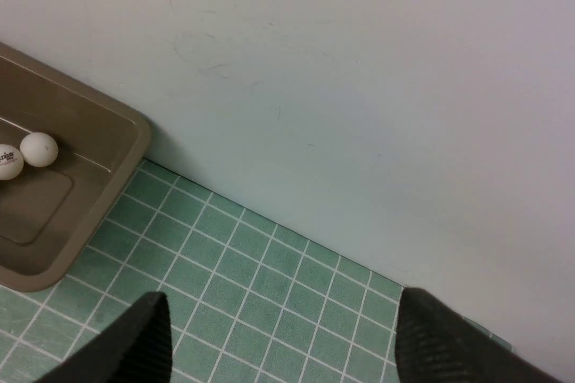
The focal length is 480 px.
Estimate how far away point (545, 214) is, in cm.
46.5
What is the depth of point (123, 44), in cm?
48.2
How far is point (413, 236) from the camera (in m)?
0.57
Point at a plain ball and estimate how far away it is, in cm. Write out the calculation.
Location: (37, 145)
Endpoints: (32, 133), (46, 166)
Size in the image = √((46 − 32)² + (166 − 133)²) = 36 px
Real size ≈ 4.0 cm
Distance = focal length × real size ÷ size in the image = 480 × 4.0 ÷ 36 = 53.3 cm
